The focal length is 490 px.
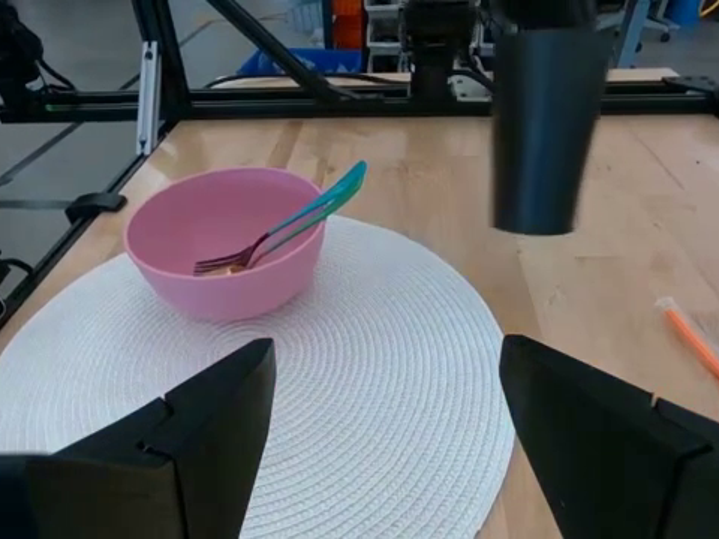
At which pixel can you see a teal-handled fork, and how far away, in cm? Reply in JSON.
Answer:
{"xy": [306, 217], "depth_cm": 36.0}

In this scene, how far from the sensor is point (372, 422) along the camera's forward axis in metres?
0.295

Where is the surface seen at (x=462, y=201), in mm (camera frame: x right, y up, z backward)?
(103, 69, -493)

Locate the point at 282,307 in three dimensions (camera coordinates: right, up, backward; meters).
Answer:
(-0.060, -0.030, -0.374)

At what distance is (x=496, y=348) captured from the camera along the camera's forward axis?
0.338 meters

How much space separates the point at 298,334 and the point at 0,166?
2868 mm

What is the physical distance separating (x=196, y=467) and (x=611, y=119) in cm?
70.4

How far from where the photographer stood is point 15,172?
93.76 inches

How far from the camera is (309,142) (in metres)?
0.611

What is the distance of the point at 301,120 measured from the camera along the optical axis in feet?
2.186

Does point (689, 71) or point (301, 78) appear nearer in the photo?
point (301, 78)

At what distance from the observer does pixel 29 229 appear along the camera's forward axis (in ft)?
6.490

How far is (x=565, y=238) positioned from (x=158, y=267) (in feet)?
1.143

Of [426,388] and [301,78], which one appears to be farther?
[301,78]

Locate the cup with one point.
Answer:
[545, 128]

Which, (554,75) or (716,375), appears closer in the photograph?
(554,75)

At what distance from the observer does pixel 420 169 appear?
54.5 centimetres

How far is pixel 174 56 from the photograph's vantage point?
0.640 metres

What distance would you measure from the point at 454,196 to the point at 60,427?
393mm
